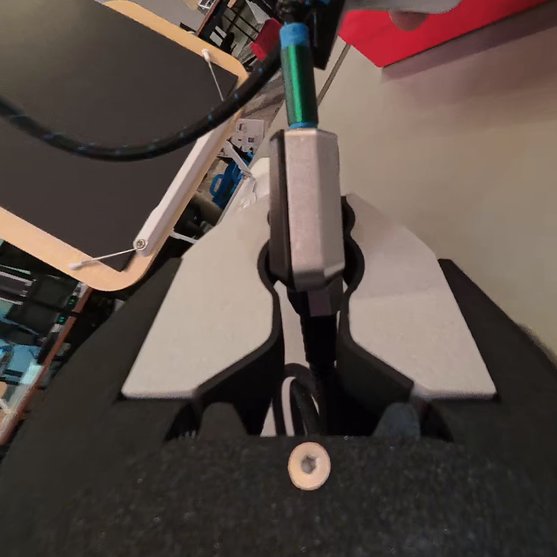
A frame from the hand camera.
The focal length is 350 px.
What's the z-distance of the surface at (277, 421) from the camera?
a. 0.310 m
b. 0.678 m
a
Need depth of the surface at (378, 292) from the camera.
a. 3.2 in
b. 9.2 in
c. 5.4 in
a
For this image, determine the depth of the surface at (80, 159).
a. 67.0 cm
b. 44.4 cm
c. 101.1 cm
b
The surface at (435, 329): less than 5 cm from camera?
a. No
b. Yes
a
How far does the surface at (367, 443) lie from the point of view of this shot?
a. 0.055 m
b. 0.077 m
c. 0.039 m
a
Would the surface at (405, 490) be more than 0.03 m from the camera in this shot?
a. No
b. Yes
b
